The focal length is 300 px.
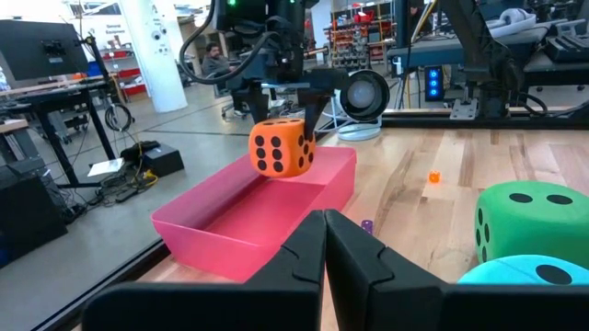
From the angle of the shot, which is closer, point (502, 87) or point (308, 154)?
point (308, 154)

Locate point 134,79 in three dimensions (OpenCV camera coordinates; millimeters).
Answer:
(-3093, -1693, 5645)

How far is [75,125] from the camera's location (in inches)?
201.91

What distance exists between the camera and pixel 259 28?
40.5 centimetres

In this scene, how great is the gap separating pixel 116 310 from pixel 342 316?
2.41 inches

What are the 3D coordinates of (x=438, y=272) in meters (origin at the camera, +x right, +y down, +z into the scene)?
(0.141, 0.104, 0.296)

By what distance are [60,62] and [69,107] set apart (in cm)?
49.5

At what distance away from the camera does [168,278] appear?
34.9 cm

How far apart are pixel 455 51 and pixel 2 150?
3.303 metres

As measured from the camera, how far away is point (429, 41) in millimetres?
1153

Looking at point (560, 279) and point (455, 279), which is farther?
point (455, 279)

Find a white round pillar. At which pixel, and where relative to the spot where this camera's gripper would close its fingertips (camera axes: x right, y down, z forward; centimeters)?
(162, 46), offset (-234.4, -213.2, 502.3)

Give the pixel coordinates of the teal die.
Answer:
(528, 281)

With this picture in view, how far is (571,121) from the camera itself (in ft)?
1.837

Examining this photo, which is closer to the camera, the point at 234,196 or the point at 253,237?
the point at 253,237

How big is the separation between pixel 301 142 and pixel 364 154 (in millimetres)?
229

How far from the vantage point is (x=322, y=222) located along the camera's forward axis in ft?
0.304

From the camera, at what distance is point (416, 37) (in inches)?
46.67

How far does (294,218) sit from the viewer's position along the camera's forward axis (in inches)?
16.81
